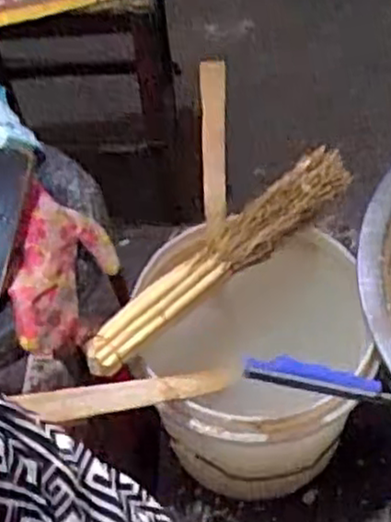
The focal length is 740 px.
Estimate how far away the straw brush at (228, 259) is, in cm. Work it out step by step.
Edge pixels: (86, 354), (343, 160)
Physical span parallel to the image plane ≈ 33.0 cm
Apparent span = sqrt((343 - 86)^2 + (354 - 160)^2) = 322 px
Depth = focal length * physical span / apparent span = 740 * 33.0 / 322 = 75.8 cm
